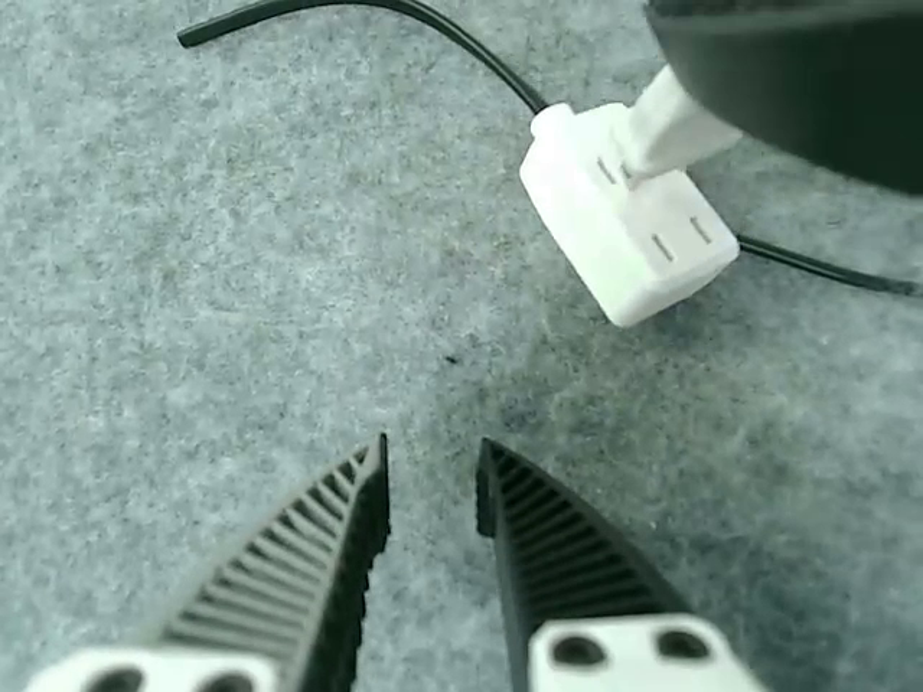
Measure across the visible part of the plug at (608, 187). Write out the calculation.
Actual size ≈ 5.6 cm
Edge pixels: (552, 106), (685, 298)
Size in pixels = sqrt((685 - 552)^2 + (298 - 106)^2) = 234 px
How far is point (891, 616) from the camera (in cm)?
14.0
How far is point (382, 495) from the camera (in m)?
0.116
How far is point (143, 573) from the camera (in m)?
0.164
